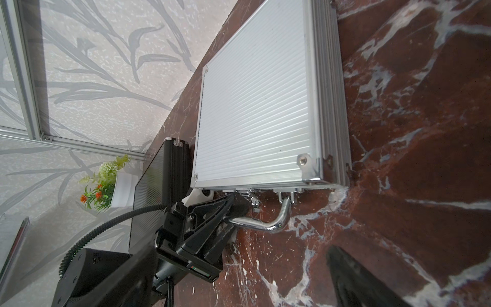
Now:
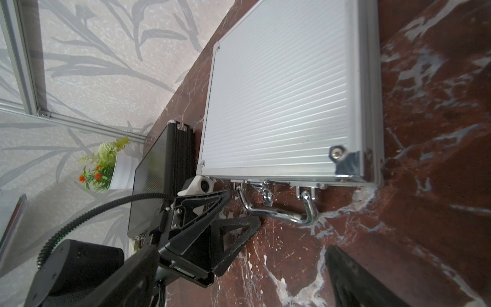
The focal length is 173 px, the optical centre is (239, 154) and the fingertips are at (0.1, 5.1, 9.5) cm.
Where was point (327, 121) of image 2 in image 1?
[295, 133]
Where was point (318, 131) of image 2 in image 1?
[288, 142]
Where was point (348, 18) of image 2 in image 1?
[306, 45]
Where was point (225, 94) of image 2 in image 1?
[213, 111]
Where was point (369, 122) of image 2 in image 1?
[327, 133]
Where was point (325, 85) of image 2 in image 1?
[292, 102]
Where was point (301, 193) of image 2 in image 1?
[284, 198]
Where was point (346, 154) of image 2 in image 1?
[309, 161]
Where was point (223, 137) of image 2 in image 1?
[212, 151]
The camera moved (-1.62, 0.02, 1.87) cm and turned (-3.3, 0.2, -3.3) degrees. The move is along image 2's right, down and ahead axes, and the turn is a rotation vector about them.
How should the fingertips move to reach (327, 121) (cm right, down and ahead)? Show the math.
Same point in image 1: (295, 133)
Lens distortion: small
Without the rotation = (295, 133) rotated by (3.3, -0.2, 3.3) degrees = (296, 126)
Shift in x = 296 - 327 = -31 px
Pixels from centre = 296 - 239 = 57 px
Depth = (focal length * move right - pixels from centre * move ahead) / shift = (173 * (-1.62) - 57 * 1.87) / (-31) = (-280.26 - 106.59) / (-31) = -386.85 / (-31) = 12.5 cm
Right of the camera = (x - centre x) * depth / focal length = (327 - 239) * 12.5 / 173 = 6.4 cm
Down from the camera = (y - centre y) * depth / focal length = (121 - 154) * 12.5 / 173 = -2.4 cm
Offset = (right, down, depth) - fingertips = (6.4, -2.4, 12.5) - (0.1, 5.1, 9.5) = (6.3, -7.5, 3.0) cm
Between the fingers? no
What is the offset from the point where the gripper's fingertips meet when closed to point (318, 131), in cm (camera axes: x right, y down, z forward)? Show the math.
Same point in image 1: (288, 142)
Lens distortion: small
Without the rotation = (288, 142) rotated by (3.3, -0.2, 3.3) degrees = (289, 135)
Shift in x = 289 - 318 = -29 px
Pixels from centre = 289 - 239 = 50 px
Depth = (focal length * move right - pixels from centre * move ahead) / shift = (173 * (-1.62) - 50 * 1.87) / (-29) = (-280.26 - 93.5) / (-29) = -373.76 / (-29) = 12.9 cm
Right of the camera = (x - centre x) * depth / focal length = (318 - 239) * 12.9 / 173 = 5.9 cm
Down from the camera = (y - centre y) * depth / focal length = (131 - 154) * 12.9 / 173 = -1.7 cm
Offset = (right, down, depth) - fingertips = (5.9, -1.7, 12.9) - (0.1, 5.1, 9.5) = (5.8, -6.8, 3.4) cm
Between the fingers? no
